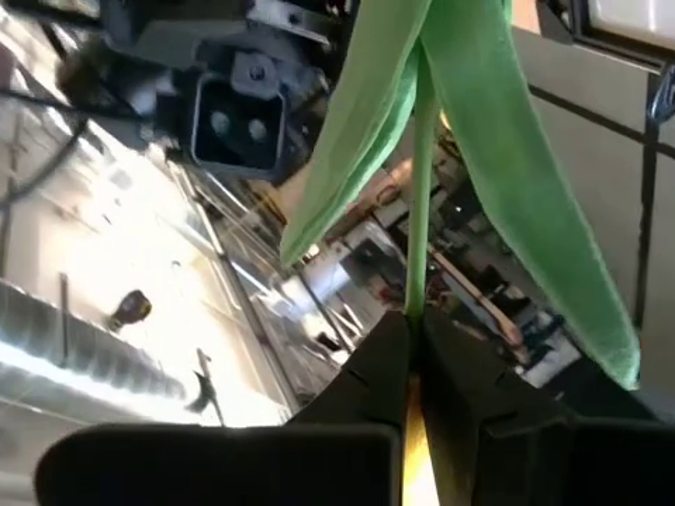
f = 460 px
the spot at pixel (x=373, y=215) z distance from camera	495.8 cm
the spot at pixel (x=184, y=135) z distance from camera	23.0 cm
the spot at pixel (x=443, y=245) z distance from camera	398.0 cm
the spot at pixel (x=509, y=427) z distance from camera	5.5 cm
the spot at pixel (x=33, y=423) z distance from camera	296.1 cm
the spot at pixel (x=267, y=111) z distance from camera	23.0 cm
